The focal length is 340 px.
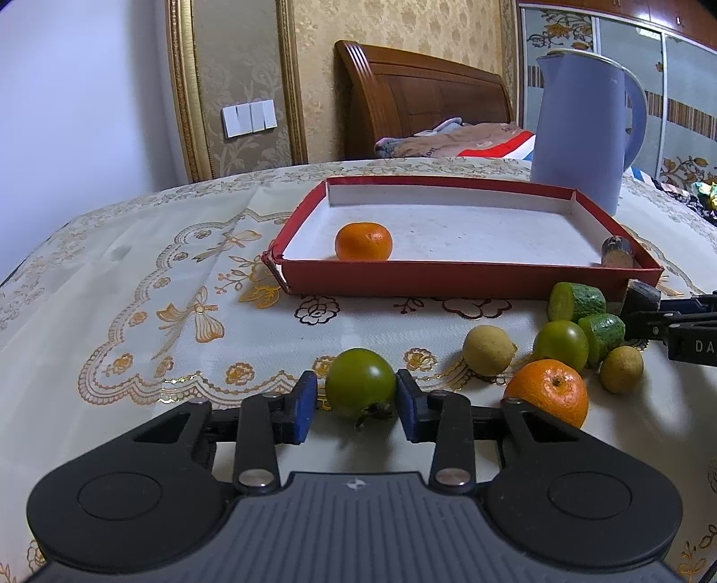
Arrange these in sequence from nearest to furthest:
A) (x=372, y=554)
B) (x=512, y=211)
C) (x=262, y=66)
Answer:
(x=372, y=554), (x=512, y=211), (x=262, y=66)

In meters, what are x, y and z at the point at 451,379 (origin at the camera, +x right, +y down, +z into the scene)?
(0.053, 0.044, 0.177)

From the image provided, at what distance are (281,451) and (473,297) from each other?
165 mm

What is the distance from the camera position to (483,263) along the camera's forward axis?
208mm

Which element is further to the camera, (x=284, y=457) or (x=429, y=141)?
(x=429, y=141)

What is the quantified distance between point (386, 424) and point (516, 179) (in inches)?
19.51

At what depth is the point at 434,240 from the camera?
30.6 cm

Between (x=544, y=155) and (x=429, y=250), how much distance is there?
27.8cm

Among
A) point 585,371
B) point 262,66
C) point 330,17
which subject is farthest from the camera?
point 330,17

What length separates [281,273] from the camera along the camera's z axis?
0.230m

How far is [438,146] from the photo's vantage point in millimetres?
1046

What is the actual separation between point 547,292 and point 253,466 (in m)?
0.228

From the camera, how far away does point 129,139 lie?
66.5 centimetres

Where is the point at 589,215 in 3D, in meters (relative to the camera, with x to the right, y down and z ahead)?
(0.272, -0.096, 0.312)

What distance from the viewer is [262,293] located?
25.1cm

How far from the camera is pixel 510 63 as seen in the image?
7.010 feet

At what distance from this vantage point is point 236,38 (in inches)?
26.94

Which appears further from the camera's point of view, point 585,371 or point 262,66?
point 262,66

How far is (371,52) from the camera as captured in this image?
41.36 inches

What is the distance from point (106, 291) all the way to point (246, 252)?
157 mm

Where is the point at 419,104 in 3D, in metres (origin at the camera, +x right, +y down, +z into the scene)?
(0.282, -0.858, 1.292)

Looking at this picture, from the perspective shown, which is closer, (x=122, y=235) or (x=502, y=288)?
(x=502, y=288)

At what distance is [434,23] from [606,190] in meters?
1.654
